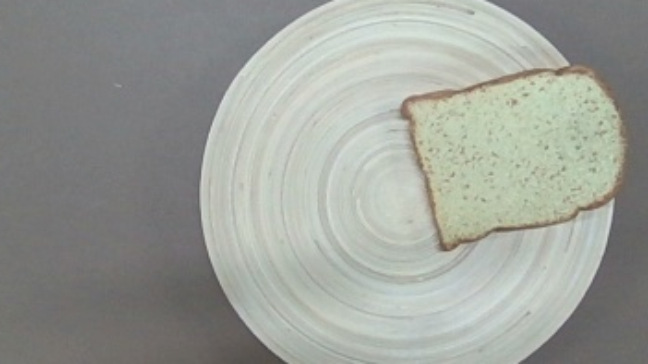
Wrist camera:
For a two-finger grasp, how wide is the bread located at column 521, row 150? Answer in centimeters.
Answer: 13.8 cm
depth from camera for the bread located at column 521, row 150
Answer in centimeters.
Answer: 49.9 cm
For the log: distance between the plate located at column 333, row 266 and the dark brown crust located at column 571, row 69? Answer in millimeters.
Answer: 221 mm
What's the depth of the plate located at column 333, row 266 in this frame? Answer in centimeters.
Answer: 54.6 cm
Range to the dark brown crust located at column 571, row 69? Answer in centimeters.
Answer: 47.7 cm
